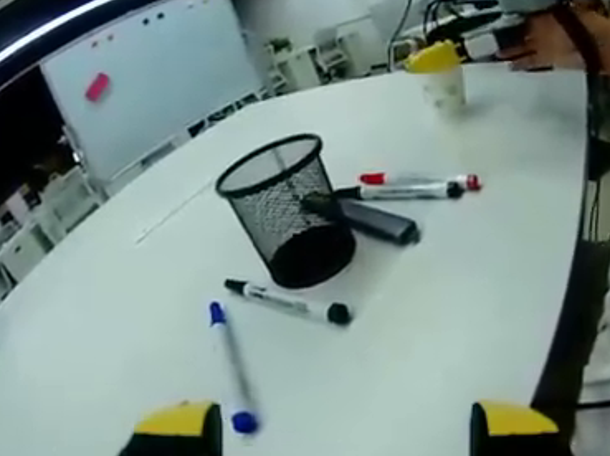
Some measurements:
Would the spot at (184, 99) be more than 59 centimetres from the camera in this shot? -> Yes.
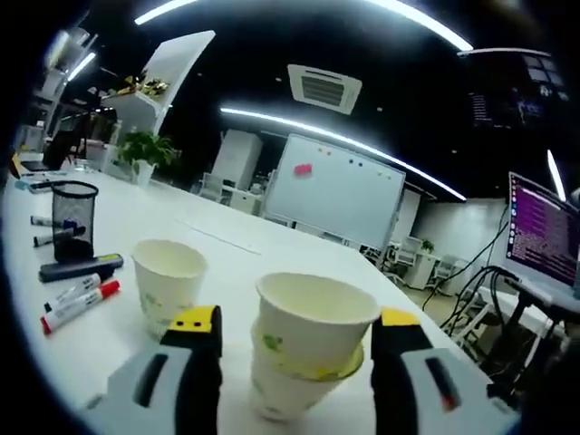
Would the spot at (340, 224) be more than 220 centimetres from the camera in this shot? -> No.
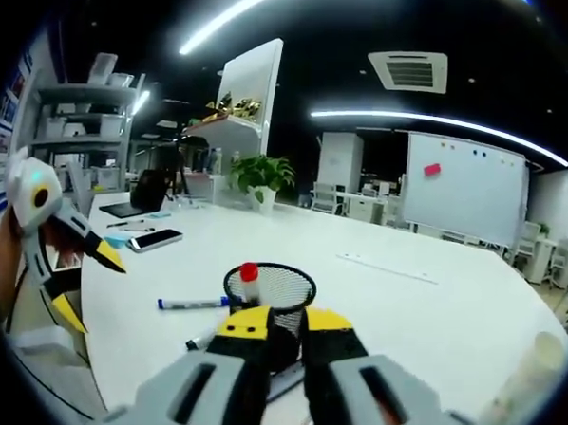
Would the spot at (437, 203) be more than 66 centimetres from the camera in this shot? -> Yes.
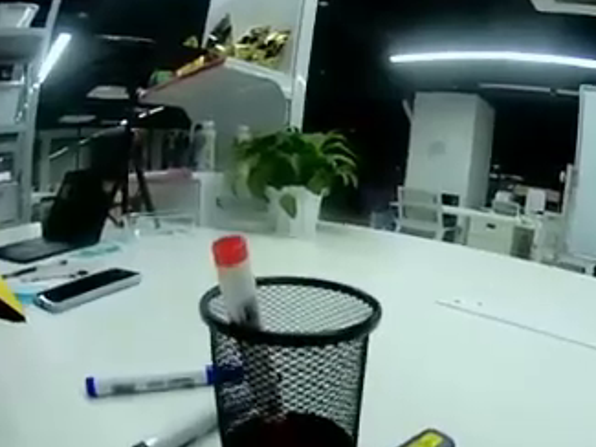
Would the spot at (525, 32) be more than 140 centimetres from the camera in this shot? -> Yes.
